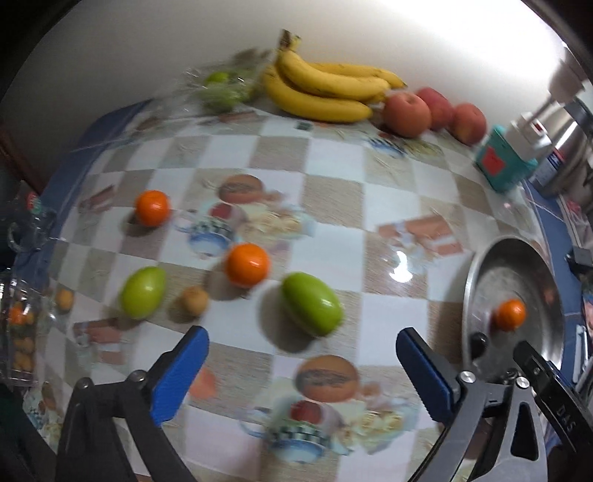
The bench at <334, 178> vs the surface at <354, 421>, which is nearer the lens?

the surface at <354, 421>

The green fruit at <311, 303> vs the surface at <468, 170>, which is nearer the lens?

the green fruit at <311, 303>

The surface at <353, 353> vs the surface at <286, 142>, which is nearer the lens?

the surface at <353, 353>

